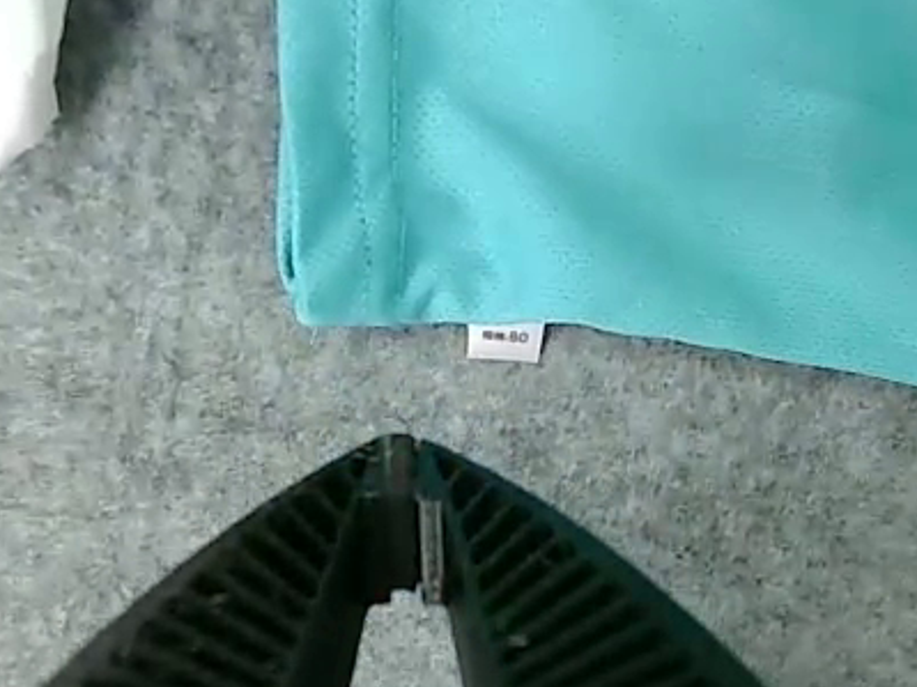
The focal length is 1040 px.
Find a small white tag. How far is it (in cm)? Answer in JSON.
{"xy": [509, 343], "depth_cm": 20.0}
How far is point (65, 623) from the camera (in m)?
0.226
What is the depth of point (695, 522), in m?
0.214
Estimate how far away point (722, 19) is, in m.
0.178
